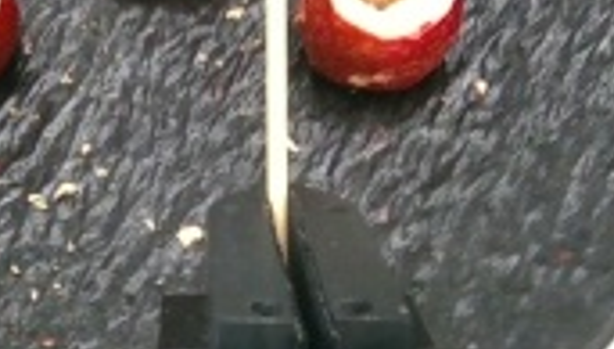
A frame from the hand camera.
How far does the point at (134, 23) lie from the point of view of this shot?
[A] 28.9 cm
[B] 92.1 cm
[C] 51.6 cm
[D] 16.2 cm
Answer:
D
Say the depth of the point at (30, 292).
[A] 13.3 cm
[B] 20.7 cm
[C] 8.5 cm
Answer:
A
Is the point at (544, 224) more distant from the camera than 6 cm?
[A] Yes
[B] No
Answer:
A
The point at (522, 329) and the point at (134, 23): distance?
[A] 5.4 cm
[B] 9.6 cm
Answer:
B
